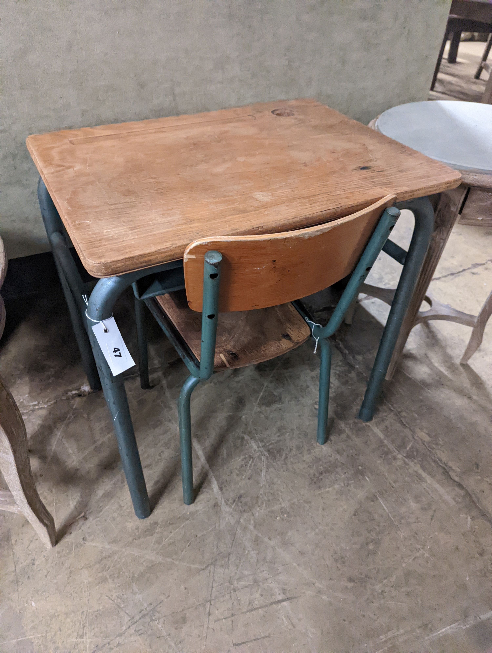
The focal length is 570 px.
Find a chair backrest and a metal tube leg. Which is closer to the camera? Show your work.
Chair backrest: at (281, 261), depth ≈ 86.9 cm
Metal tube leg: at (400, 299), depth ≈ 119.9 cm
Comparison: 86.9 < 119.9
Closer: chair backrest
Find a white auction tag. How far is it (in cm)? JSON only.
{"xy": [113, 346], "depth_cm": 90.0}
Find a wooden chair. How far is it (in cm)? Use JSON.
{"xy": [266, 301], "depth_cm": 94.5}
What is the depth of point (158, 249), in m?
0.835
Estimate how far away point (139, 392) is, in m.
1.456
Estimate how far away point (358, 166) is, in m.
1.075
